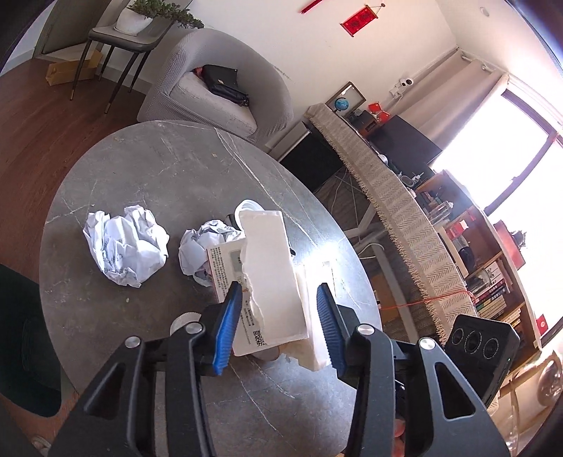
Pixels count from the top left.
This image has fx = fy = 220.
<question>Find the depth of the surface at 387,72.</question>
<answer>127.9 centimeters</answer>
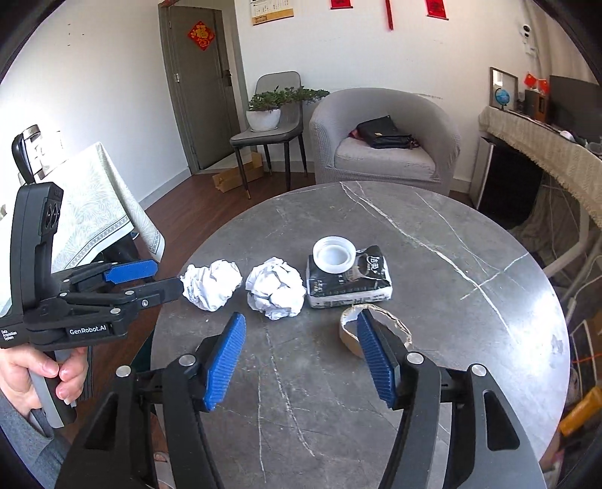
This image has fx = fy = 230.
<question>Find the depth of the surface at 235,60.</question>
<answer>126.3 centimeters</answer>
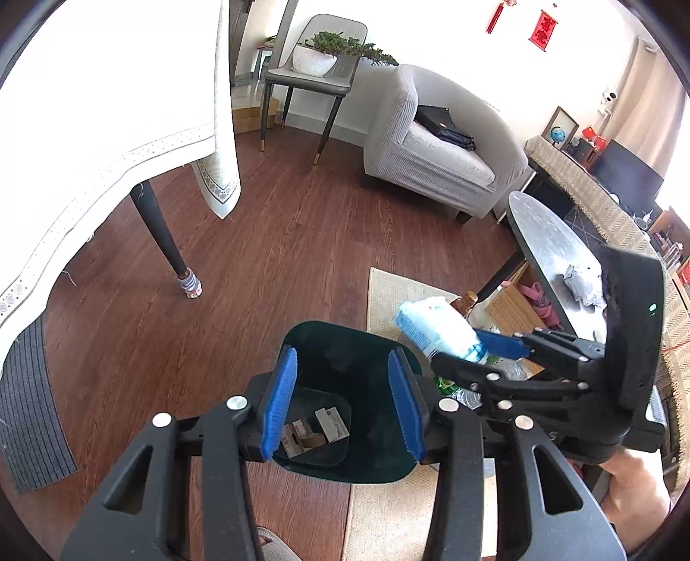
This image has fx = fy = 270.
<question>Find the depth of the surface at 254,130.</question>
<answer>134.2 centimeters</answer>
